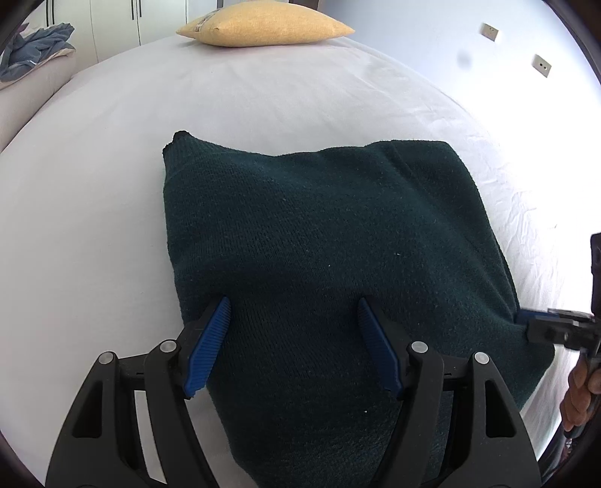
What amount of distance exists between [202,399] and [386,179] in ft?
0.617

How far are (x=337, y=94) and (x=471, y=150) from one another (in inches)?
9.31

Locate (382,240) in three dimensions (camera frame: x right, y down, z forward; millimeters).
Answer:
(51, -1, 126)

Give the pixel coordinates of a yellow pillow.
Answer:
(262,26)

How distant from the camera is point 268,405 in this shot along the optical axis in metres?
0.089

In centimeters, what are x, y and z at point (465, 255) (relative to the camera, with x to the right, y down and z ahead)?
(12.2, 1.0, 13.1)

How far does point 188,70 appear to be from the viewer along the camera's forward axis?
0.331 m

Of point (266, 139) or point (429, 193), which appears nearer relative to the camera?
point (429, 193)

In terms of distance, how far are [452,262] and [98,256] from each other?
0.260 m

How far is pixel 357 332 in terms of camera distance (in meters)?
0.106

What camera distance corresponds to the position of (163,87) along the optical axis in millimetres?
289

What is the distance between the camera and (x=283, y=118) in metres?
0.242

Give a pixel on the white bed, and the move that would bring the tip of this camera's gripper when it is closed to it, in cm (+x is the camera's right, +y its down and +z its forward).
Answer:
[94, 225], offset (-17.5, -5.0, 1.9)

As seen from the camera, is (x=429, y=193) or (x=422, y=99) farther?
(x=422, y=99)

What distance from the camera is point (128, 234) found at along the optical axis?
0.490ft

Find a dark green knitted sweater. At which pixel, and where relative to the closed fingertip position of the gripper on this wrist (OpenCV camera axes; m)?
[319,233], offset (0.015, -0.040, -0.005)

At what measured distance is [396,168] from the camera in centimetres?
16.5

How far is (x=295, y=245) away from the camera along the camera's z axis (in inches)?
4.68

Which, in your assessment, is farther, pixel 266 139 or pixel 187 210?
pixel 266 139

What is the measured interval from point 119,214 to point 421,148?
273 mm
